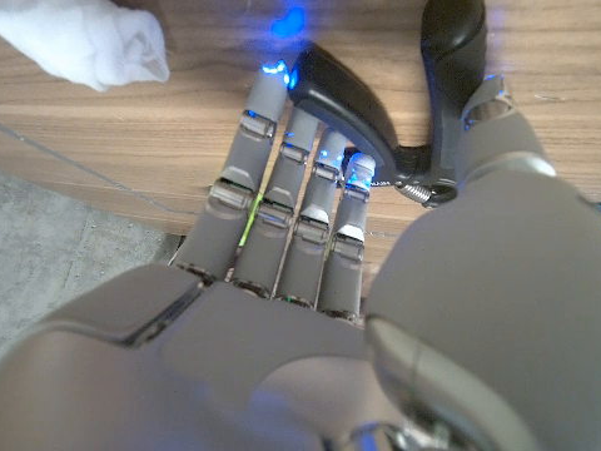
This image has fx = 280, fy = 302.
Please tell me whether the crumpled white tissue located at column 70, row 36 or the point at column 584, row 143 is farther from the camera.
the point at column 584, row 143
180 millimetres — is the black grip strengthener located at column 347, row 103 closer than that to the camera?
yes
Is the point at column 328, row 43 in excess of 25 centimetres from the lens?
no
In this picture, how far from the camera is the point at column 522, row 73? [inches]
approximately 4.4 inches
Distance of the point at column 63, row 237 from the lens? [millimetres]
approximately 573 millimetres
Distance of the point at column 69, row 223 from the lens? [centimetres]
approximately 58.0 centimetres
